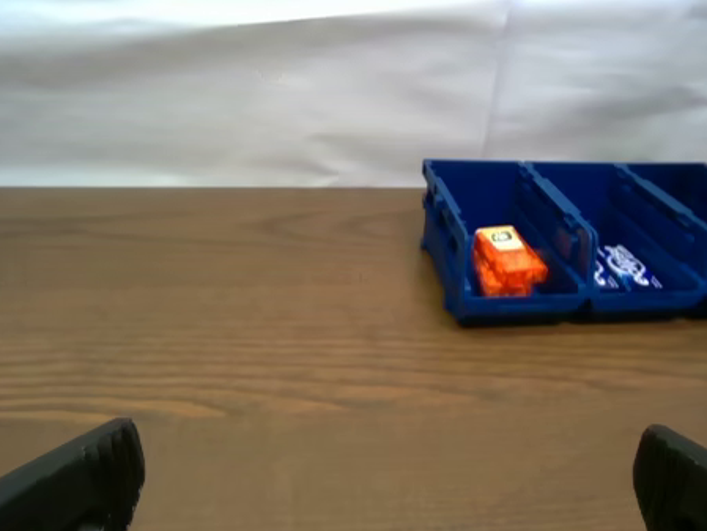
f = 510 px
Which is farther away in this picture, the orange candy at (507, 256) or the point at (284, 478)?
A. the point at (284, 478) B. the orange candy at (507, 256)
B
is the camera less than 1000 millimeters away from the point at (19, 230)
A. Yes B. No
A
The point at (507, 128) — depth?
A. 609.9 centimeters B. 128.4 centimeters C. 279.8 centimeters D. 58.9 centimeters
D
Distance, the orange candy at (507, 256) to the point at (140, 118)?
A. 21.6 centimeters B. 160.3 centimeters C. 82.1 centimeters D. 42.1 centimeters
D
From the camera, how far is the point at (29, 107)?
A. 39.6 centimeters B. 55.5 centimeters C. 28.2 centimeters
B
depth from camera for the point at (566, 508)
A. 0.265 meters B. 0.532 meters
A
